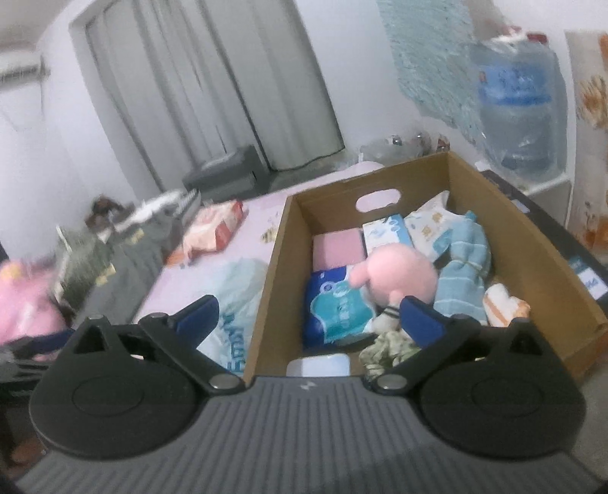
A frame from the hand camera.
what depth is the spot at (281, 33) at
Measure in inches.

Maybe 75.2 in.

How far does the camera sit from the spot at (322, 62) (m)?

It's about 1.846 m away.

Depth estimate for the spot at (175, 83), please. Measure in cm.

Around 224.9 cm.

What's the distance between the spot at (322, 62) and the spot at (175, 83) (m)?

My estimate is 1.462 m.

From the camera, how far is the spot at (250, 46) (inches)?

I'd say 79.2 in.

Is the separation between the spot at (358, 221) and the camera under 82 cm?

Yes

